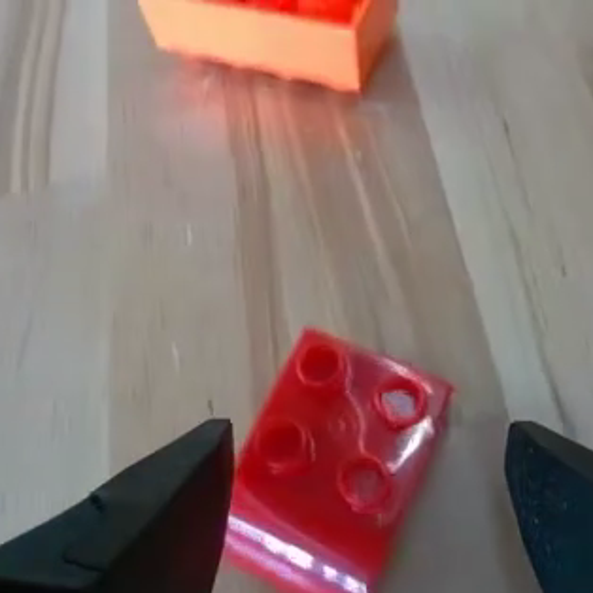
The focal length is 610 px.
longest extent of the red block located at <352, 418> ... 48 mm
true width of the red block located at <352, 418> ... 31 mm
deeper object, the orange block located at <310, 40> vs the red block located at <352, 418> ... the orange block
